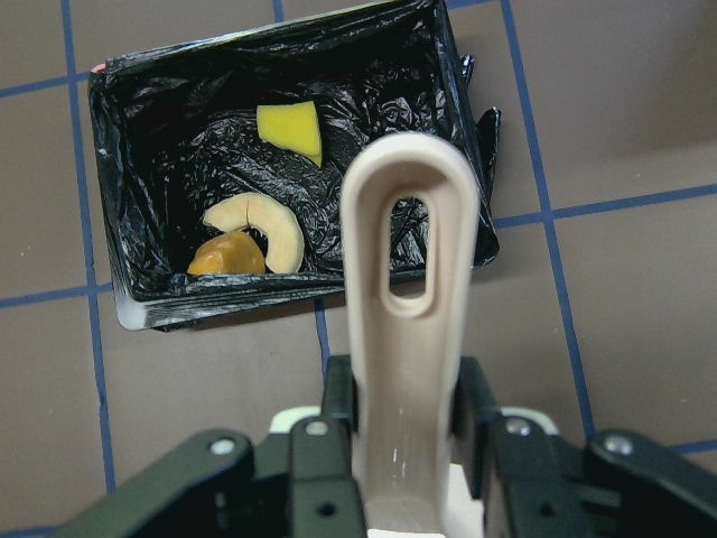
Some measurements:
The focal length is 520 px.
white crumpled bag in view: No
black bag in view: Yes
